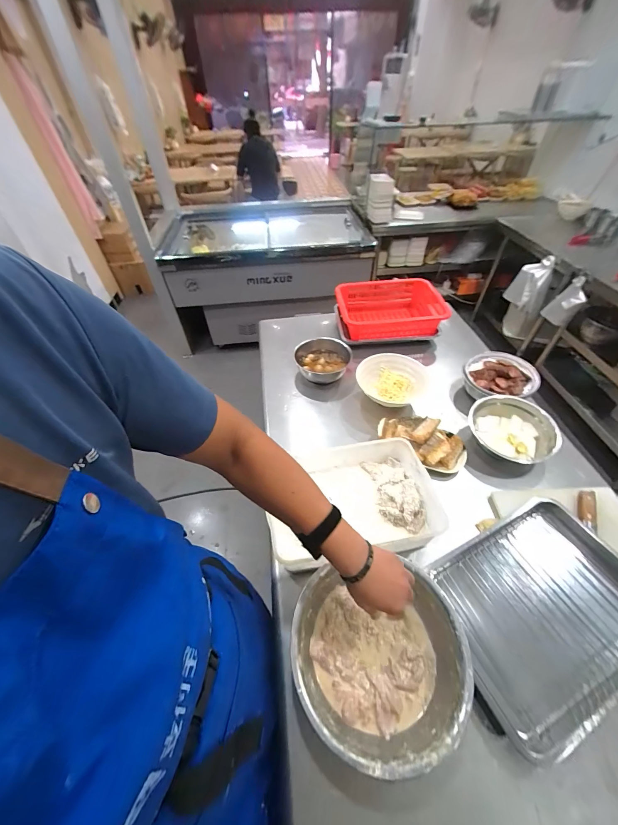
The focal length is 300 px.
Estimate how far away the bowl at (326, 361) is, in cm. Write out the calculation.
Edge pixels: (293, 356), (351, 356)
Real size ≈ 20.3 cm
Apparent size = 351 − 293 = 58 px
Distance from the camera = focal length × real size ÷ apparent size = 300 × 20.3 ÷ 58 = 105.0 cm
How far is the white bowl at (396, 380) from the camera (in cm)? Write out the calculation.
Edge pixels: (355, 378), (428, 378)
Real size ≈ 23.6 cm
Apparent size = 428 − 355 = 73 px
Distance from the camera = focal length × real size ÷ apparent size = 300 × 23.6 ÷ 73 = 97.0 cm
